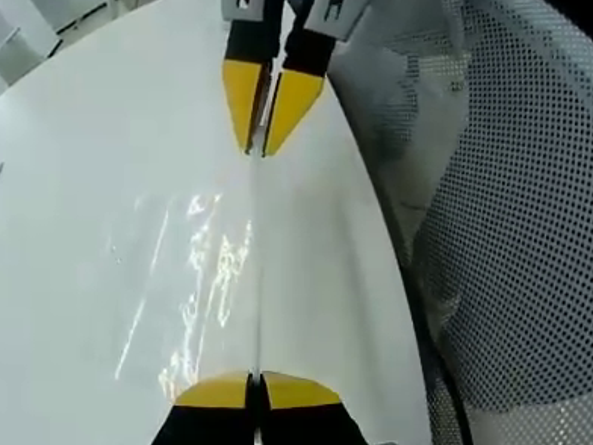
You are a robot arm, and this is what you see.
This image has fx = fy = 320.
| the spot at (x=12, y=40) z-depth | 192.3 cm |
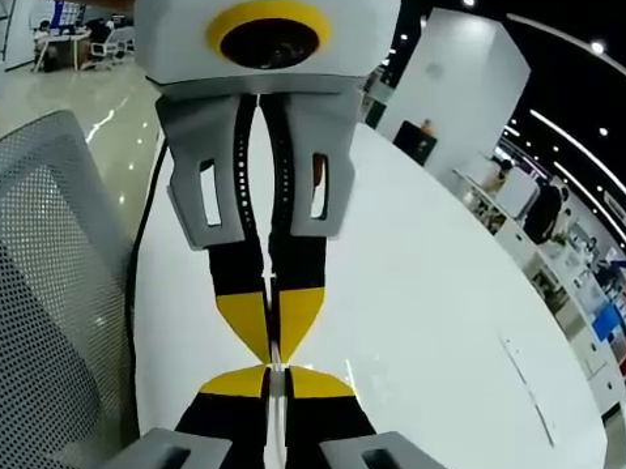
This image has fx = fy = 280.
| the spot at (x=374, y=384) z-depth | 25.5 cm |
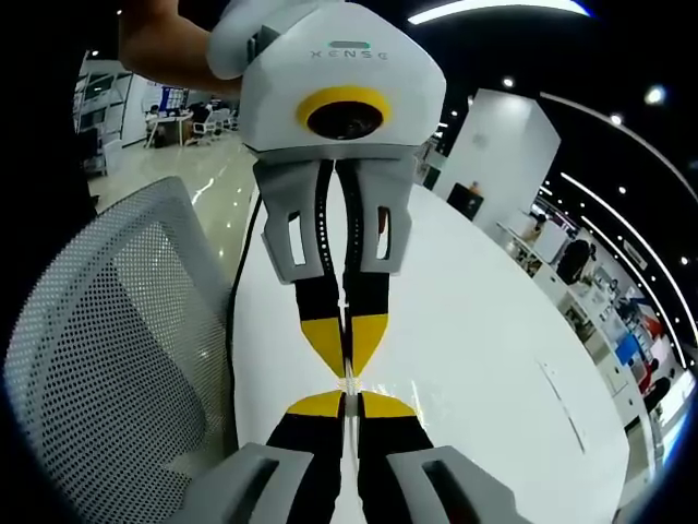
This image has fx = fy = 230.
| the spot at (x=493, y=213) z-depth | 203.0 cm |
